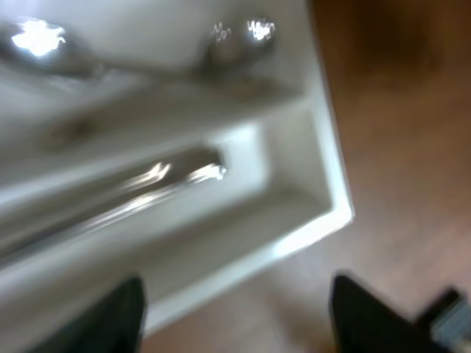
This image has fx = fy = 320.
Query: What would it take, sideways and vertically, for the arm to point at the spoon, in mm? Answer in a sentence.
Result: The planar move that aligns the end effector with the spoon is 128 millimetres to the left and 61 millimetres up.
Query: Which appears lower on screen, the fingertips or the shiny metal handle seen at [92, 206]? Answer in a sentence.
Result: In the photo, the fingertips appear lower than the shiny metal handle seen at [92, 206].
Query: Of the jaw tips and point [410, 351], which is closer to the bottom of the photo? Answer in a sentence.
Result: Point [410, 351] is closer to the bottom edge than the jaw tips.
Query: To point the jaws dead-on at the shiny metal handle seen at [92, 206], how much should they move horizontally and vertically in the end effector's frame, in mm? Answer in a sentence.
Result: To line the gripper up with the shiny metal handle seen at [92, 206] in its own frame, it should move 107 millimetres to the left and 49 millimetres down.
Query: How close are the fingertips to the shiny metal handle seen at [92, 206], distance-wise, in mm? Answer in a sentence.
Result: From the end effector fingertips to the shiny metal handle seen at [92, 206] it is 174 millimetres.
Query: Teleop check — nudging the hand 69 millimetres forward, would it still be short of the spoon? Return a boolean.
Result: True
